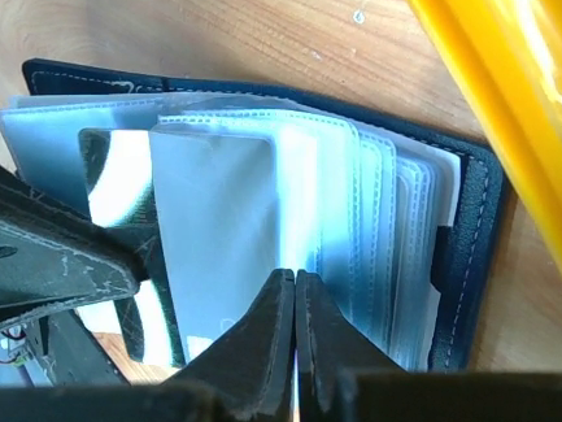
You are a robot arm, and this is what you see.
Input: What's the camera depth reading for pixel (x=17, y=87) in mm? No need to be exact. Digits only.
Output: 313
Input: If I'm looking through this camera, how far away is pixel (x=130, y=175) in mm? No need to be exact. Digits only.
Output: 160
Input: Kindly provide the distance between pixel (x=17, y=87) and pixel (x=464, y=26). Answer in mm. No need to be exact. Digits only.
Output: 299
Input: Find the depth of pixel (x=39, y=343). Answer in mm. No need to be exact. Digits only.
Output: 425
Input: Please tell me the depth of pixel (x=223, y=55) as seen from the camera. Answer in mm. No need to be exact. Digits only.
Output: 166
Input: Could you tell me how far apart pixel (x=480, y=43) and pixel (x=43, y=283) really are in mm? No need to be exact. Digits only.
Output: 144
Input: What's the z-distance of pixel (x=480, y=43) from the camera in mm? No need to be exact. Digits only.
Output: 69
